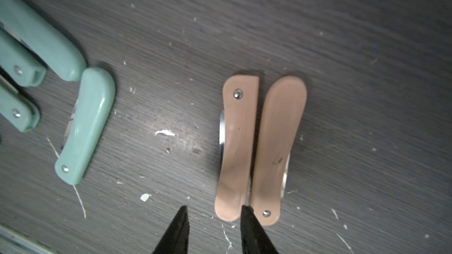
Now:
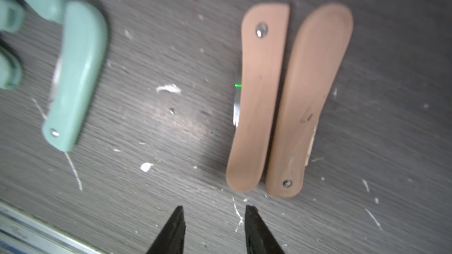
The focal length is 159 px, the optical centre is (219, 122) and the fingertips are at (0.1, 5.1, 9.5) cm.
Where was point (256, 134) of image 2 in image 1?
[238, 172]
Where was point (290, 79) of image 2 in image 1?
[263, 130]
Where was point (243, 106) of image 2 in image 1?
[226, 150]
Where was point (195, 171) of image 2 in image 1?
[189, 201]
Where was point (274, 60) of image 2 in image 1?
[249, 116]
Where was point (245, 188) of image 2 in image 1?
[232, 217]
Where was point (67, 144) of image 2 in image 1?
[76, 179]
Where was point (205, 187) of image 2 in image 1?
[197, 215]
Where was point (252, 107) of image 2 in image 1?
[233, 152]
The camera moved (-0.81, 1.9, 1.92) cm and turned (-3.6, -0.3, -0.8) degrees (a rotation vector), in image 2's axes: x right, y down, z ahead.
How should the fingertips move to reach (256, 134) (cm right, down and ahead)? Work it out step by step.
Same point in image 1: (238, 172)
Lens distortion: small, but non-square pixels can throw off triangulation
Depth by eye: about 9.2 cm
Right of the camera = (x - centre x) * depth / focal length = (256 - 219) * 9.2 / 159 = 2.1 cm
Down from the camera = (y - centre y) * depth / focal length = (134 - 122) * 9.2 / 159 = 0.7 cm
From the fingertips = (right, down, depth) - fingertips = (2.1, 0.7, 9.2) - (0.1, 5.1, 9.5) = (2.0, -4.4, -0.3) cm
Between the fingers? no
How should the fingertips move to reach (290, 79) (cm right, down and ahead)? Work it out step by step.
Same point in image 1: (263, 130)
Lens distortion: small, but non-square pixels can throw off triangulation
Depth by eye: about 8.1 cm
Right of the camera = (x - centre x) * depth / focal length = (290 - 219) * 8.1 / 159 = 3.6 cm
Down from the camera = (y - centre y) * depth / focal length = (79 - 122) * 8.1 / 159 = -2.2 cm
From the fingertips = (right, down, depth) - fingertips = (3.6, -2.2, 8.1) - (0.1, 5.1, 9.5) = (3.5, -7.3, -1.4) cm
Between the fingers? no
